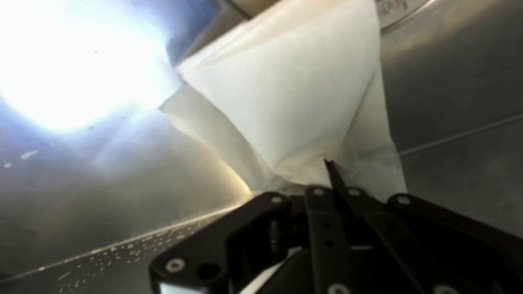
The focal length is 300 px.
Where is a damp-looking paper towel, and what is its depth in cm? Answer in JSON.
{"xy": [278, 102], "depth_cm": 12.9}
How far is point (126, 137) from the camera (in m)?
0.14
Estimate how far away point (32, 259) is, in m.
0.19
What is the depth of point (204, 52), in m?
0.12
